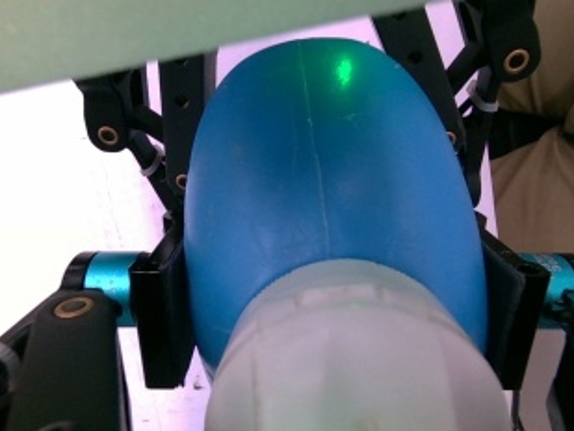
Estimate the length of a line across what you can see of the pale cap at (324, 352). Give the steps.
Real size ~ 3.7 cm
Edge pixels: (225, 352), (480, 352)
Apparent size = 480 - 225 = 255 px
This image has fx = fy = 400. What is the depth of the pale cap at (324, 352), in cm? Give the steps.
Distance from the camera = focal length * real size / apparent size = 400 * 3.7 / 255 = 5.8 cm
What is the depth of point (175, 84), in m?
0.120
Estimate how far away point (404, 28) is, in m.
0.112
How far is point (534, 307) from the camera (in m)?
0.077
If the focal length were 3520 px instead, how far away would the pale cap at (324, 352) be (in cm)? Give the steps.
Distance from the camera = focal length * real size / apparent size = 3520 * 3.7 / 255 = 51.1 cm
